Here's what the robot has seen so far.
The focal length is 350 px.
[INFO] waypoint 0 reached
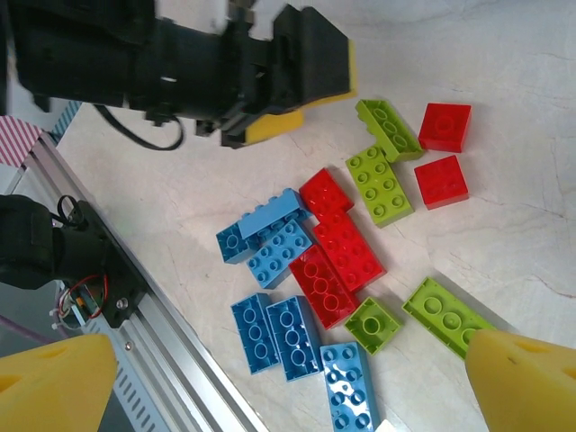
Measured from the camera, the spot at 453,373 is 25 centimeters away.
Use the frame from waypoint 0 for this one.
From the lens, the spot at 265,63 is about 21 centimeters away.
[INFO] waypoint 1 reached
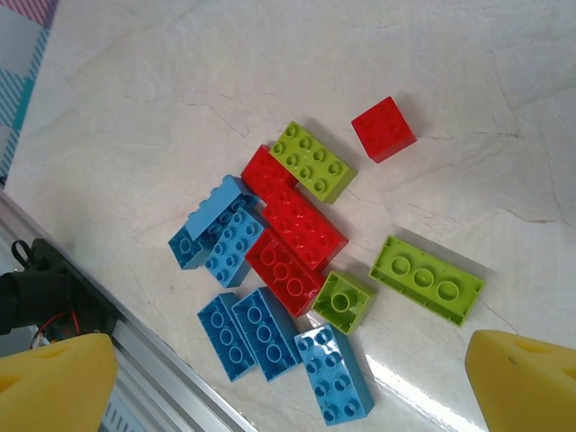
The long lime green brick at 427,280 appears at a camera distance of 23 centimeters.
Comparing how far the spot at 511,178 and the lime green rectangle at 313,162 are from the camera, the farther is the lime green rectangle at 313,162.
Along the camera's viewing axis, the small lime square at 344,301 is 25 centimeters out.
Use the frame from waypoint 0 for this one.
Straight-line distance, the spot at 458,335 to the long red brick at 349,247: 10 centimeters.
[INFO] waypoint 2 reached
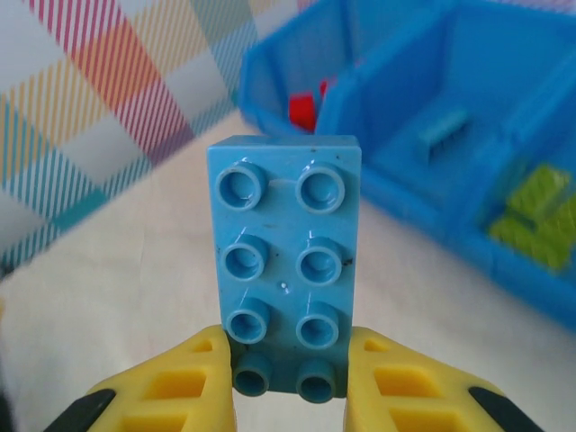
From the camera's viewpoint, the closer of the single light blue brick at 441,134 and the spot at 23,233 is the single light blue brick at 441,134.
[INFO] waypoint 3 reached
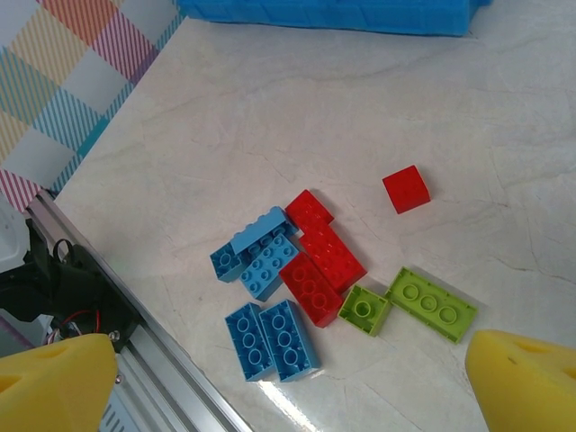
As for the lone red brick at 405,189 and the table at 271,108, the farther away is the table.
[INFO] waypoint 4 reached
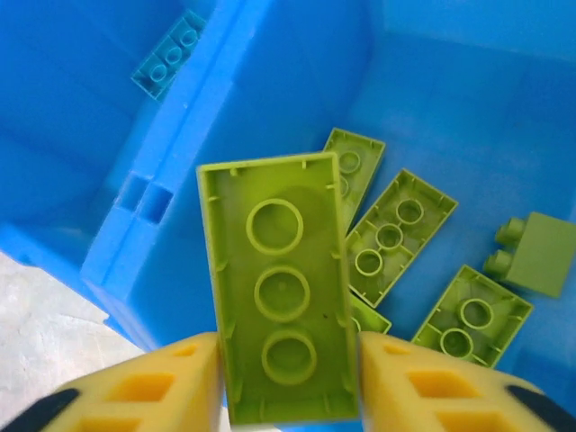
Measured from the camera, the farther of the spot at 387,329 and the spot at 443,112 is the spot at 443,112.
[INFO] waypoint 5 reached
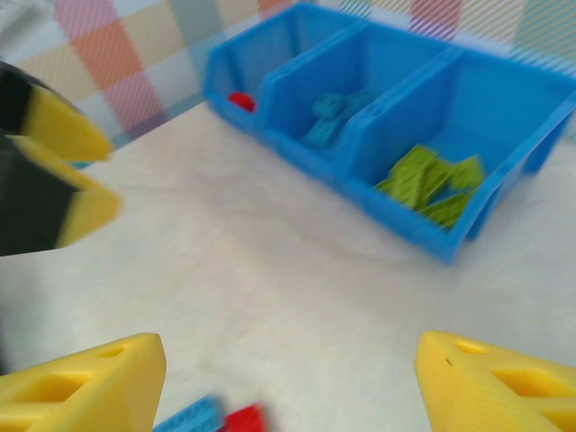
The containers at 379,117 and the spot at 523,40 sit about 27 centimeters from each other.
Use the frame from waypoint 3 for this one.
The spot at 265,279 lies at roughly 34 centimeters from the camera.
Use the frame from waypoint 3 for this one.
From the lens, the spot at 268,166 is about 42 centimeters away.
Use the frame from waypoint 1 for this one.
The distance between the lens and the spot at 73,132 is 47 centimeters.
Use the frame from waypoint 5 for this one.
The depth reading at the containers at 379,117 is 39 centimeters.
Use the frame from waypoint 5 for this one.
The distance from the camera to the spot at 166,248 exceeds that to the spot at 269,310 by 8 centimeters.
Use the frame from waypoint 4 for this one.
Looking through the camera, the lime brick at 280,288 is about 9 centimeters away.
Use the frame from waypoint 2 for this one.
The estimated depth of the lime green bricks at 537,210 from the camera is 32 centimeters.
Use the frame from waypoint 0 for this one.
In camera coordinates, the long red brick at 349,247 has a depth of 29 centimeters.
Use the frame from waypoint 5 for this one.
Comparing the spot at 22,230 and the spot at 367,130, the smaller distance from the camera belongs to the spot at 22,230.
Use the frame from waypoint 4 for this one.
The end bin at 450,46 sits 21 centimeters from the camera.
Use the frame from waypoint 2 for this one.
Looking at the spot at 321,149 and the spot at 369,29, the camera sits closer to the spot at 321,149.
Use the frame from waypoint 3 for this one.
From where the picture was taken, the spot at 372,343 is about 30 centimeters away.
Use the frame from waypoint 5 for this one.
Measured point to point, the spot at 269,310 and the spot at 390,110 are 26 centimeters apart.
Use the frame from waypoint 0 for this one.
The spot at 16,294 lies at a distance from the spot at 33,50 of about 52 centimeters.
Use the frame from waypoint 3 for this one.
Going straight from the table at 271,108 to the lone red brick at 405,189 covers 22 centimeters.
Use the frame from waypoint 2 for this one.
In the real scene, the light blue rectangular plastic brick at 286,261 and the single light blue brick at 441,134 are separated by 36 centimeters, point to point.
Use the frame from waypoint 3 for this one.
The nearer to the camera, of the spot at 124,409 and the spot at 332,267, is the spot at 332,267.
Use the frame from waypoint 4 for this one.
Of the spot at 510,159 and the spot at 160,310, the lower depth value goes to the spot at 160,310.
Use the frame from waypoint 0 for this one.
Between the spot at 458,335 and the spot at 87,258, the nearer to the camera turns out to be the spot at 458,335.
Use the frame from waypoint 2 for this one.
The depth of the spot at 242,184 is 8 centimeters.
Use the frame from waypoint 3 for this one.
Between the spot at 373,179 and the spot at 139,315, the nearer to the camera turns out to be the spot at 373,179.
